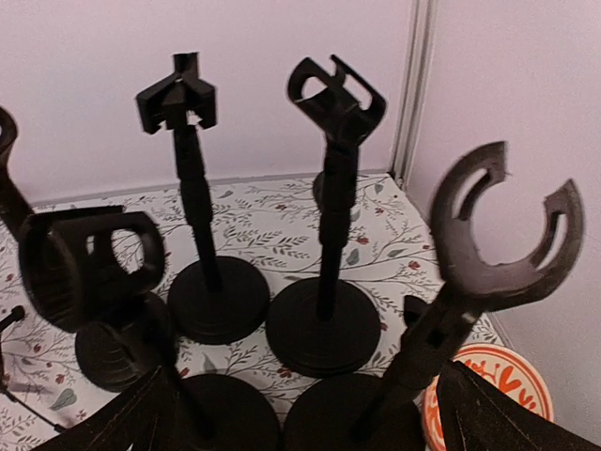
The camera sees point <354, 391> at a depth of 23.4 centimetres.
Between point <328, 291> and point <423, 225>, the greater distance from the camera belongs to point <423, 225>.
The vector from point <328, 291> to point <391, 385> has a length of 12.7 centimetres.
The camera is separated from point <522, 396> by 19.4 centimetres.
